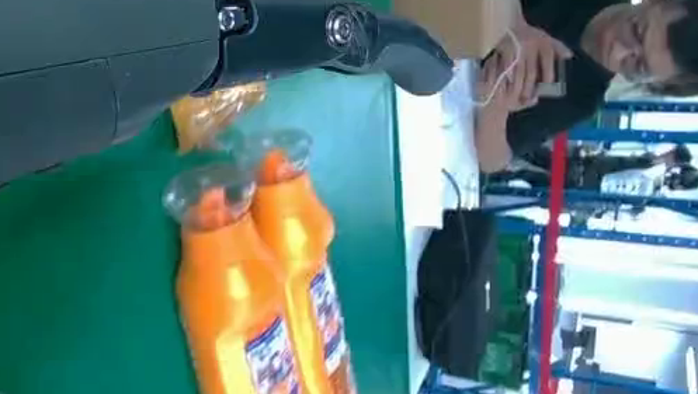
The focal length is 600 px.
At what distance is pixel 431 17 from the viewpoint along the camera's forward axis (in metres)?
0.773

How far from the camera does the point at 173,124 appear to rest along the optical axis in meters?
0.410

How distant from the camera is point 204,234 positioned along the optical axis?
1.278 feet

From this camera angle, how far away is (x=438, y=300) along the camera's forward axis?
1.007 metres

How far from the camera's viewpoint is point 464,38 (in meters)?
0.771

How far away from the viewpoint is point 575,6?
1.386 meters
